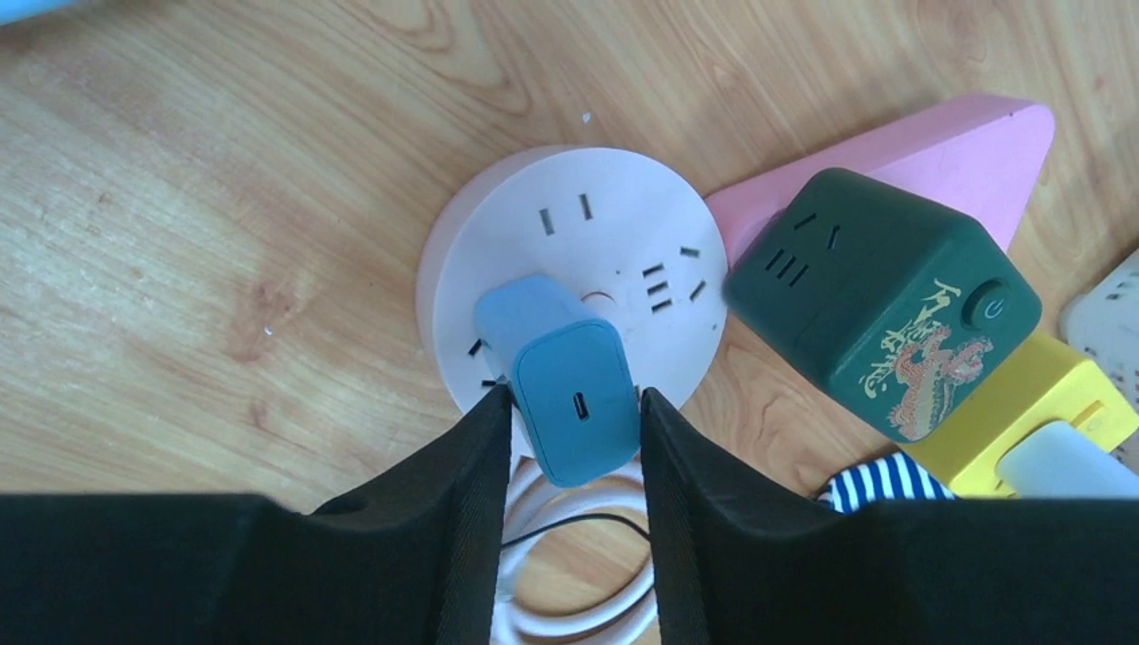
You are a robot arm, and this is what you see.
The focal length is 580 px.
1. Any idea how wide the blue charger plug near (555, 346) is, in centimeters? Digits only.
2.8
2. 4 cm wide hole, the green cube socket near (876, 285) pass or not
no
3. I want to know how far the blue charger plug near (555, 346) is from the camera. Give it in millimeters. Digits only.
133
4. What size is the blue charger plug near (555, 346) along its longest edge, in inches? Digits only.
2.3
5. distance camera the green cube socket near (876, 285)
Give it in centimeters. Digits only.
14.7
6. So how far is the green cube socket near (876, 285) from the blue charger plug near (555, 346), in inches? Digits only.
3.3
